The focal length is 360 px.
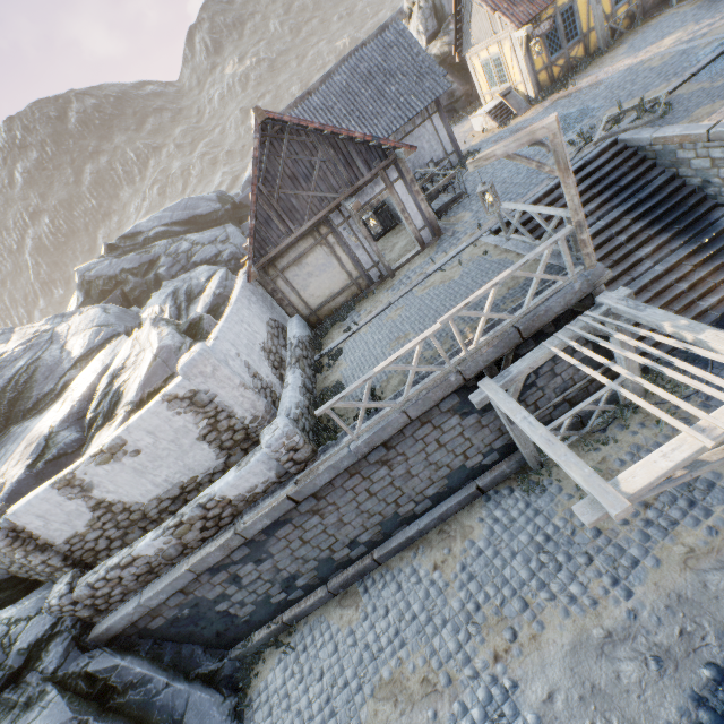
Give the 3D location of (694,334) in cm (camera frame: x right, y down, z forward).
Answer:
(499, -42, 545)

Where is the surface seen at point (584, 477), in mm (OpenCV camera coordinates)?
(3042, 1587, 4953)

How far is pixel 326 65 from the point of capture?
229ft

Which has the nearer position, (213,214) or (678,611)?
(678,611)

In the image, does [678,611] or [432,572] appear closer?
[678,611]

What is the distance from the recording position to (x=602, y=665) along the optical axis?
19.1 ft

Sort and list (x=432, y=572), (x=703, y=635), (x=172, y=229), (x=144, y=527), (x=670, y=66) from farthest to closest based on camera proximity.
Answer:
1. (x=172, y=229)
2. (x=670, y=66)
3. (x=144, y=527)
4. (x=432, y=572)
5. (x=703, y=635)

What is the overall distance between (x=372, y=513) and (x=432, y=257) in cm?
794

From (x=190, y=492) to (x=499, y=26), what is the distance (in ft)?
70.2

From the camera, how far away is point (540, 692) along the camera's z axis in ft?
19.7

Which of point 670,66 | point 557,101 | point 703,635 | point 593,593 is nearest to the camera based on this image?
point 703,635

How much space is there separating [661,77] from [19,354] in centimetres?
2856

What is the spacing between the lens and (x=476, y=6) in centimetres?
1594

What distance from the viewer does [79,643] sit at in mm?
8266

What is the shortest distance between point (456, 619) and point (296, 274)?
33.2 ft

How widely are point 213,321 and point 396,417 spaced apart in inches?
397

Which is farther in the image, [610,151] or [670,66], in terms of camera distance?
[670,66]

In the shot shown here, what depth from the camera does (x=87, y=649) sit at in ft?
27.1

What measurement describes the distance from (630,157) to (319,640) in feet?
49.7

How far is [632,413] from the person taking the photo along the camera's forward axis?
820cm

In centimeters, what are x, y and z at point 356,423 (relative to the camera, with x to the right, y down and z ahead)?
(-11, 137, 805)

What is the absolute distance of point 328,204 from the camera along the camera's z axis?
1081cm

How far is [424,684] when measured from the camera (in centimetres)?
697
